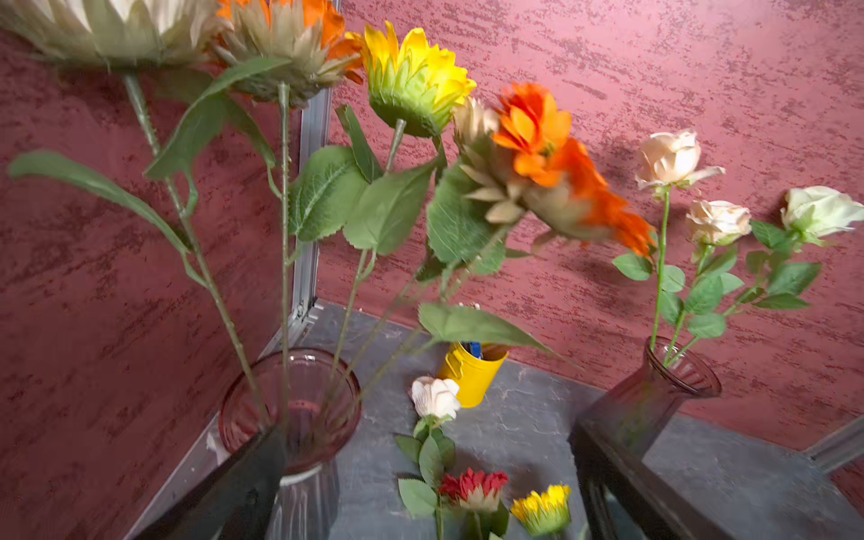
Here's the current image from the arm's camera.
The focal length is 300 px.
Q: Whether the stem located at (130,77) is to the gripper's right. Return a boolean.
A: false
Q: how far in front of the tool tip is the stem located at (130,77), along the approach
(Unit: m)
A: 0.114
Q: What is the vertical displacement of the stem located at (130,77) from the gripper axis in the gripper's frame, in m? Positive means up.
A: 0.099
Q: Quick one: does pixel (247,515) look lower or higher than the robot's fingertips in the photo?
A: lower
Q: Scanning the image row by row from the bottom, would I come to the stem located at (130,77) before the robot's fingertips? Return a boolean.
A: false
